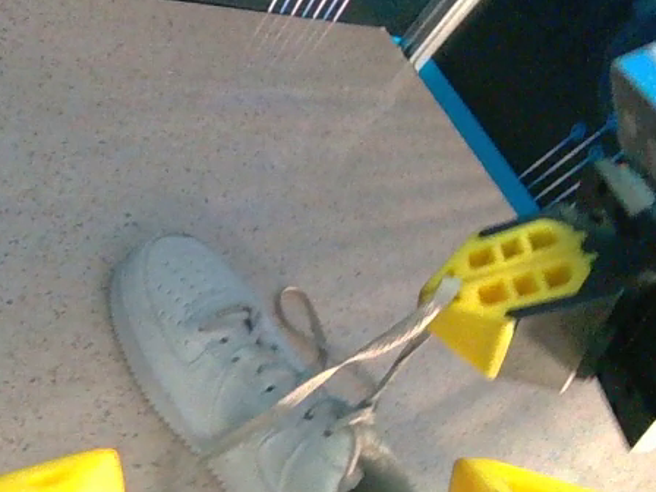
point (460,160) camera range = 74.0 cm
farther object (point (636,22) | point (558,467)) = Point (636,22)
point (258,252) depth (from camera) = 46.3 cm
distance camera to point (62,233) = 37.3 cm
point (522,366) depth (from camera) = 22.7 cm
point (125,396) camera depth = 33.5 cm
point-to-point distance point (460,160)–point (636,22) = 24.4 cm
